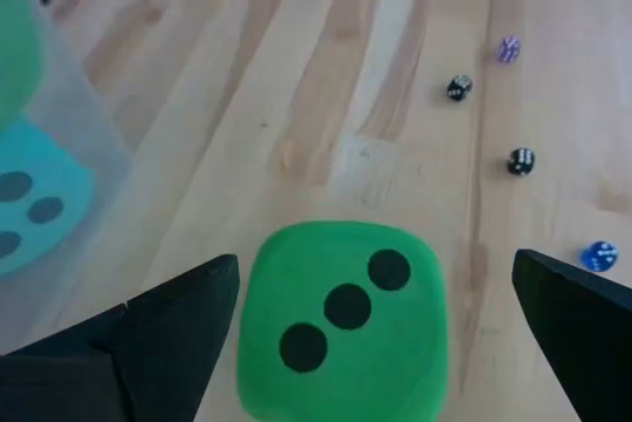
Question: how much do i slide the jaws over and up or down so they're lined up on the bright green die
Give it in cm. A rough figure will do. Count right and up as positive.
Answer: [-1, -3]

Question: What forward distance along the gripper's axis separates the fingertips from the bright green die (cm)? A rough figure will do.
Answer: 2

